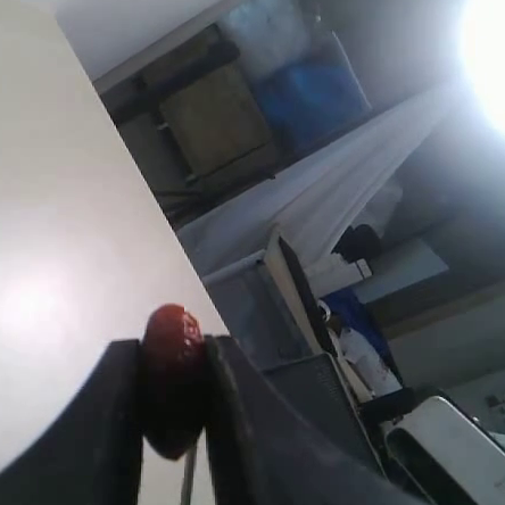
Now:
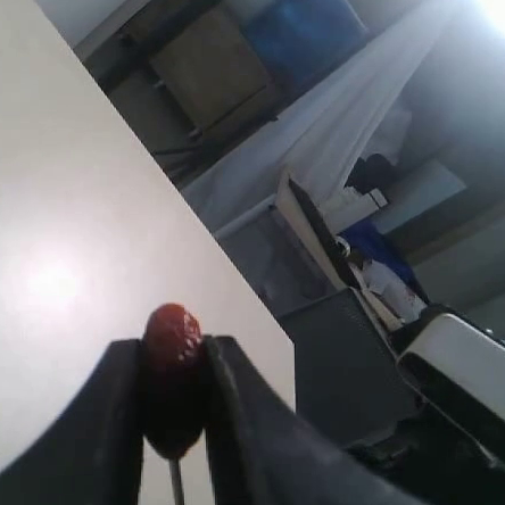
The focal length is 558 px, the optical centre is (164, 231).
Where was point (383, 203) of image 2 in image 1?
[368, 274]
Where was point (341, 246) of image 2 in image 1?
[322, 310]
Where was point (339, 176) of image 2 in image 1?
[328, 242]
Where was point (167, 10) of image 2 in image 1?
[183, 60]
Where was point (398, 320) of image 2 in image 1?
[369, 392]
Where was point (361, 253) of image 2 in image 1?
[340, 319]
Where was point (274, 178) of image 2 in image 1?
[265, 234]
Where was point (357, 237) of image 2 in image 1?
[339, 303]
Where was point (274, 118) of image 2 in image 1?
[272, 177]
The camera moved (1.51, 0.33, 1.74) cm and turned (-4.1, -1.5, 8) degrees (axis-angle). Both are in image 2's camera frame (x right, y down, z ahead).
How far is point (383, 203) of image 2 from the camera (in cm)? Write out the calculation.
Same point in image 1: (368, 274)
Lens distortion: small
With the camera's turn undone = (368, 274) rotated by (4.1, 1.5, -8) degrees = (386, 204)
Parallax in x = 386 - 383 = 3 px, too small to triangulate
Depth ~ 196.1 cm
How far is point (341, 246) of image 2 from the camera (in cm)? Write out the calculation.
Same point in image 1: (322, 310)
Lens distortion: small
With the camera's turn undone = (322, 310) rotated by (4.1, 1.5, -8) degrees = (344, 246)
Parallax in x = 344 - 341 = 3 px, too small to triangulate
Depth ~ 190.5 cm
